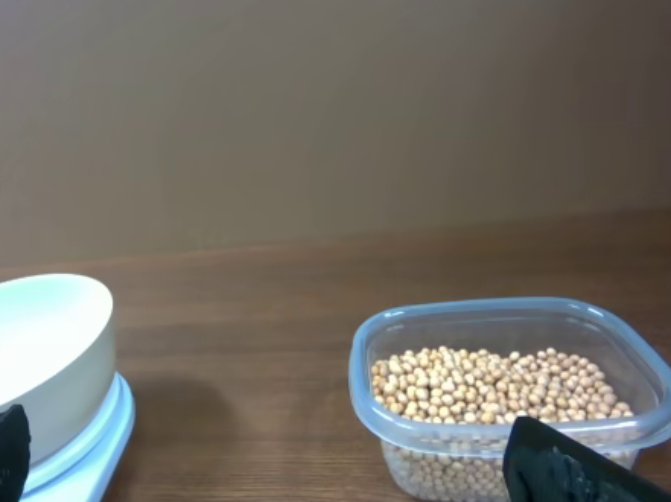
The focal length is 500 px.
Along the gripper's pointing direction, would the scale at (66, 486) lie beyond a 30 centimeters advance? (yes/no)
Answer: no
Along the gripper's pointing direction, would the bowl at (8, 347) lie beyond a 20 centimeters advance? (yes/no)
Answer: yes
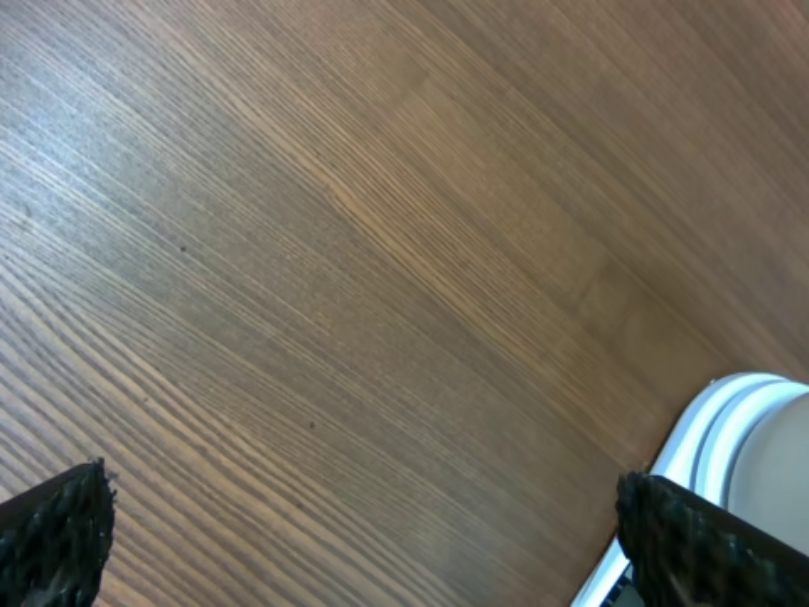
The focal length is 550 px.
Along the gripper's pointing direction, would the bowl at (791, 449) lie beyond a 8 centimeters advance? (yes/no)
Answer: yes
